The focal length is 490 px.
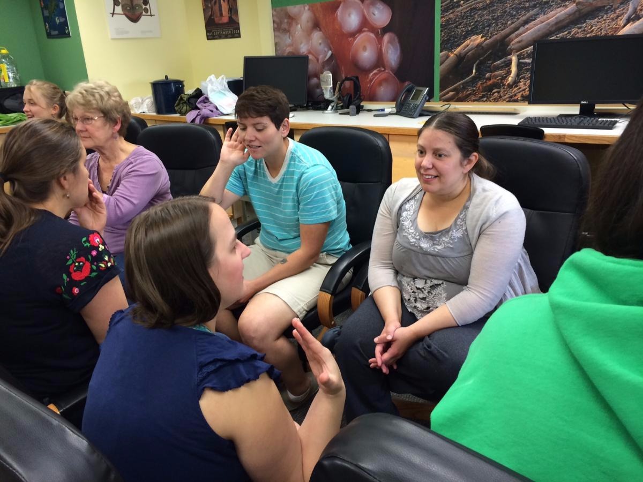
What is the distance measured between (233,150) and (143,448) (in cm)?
141

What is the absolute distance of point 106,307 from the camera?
1.30 metres

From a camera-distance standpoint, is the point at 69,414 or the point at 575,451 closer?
the point at 575,451

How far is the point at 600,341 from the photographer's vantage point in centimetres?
51

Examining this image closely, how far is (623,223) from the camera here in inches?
23.1

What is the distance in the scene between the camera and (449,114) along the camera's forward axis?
160cm

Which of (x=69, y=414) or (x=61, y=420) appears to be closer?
(x=61, y=420)

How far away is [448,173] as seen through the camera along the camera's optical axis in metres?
1.53

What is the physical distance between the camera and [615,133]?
2502mm

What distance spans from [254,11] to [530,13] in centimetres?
229

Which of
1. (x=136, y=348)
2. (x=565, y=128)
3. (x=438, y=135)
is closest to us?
(x=136, y=348)

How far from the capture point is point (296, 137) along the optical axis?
3.50 metres

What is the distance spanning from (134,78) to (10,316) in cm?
363

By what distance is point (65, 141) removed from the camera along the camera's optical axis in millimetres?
1413

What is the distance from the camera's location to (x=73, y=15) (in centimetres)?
388

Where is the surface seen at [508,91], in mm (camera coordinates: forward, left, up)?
(3318, -1275, 1019)

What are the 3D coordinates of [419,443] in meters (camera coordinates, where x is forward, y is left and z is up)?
(0.48, -0.10, -0.20)

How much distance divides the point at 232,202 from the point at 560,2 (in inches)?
95.4

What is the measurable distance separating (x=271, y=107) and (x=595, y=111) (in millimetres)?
2271

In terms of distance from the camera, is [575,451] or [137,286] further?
[137,286]

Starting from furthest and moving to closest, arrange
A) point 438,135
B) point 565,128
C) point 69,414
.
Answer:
point 565,128
point 438,135
point 69,414

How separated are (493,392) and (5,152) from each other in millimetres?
1368

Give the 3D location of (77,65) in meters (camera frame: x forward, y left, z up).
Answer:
(4.04, 2.03, 1.46)
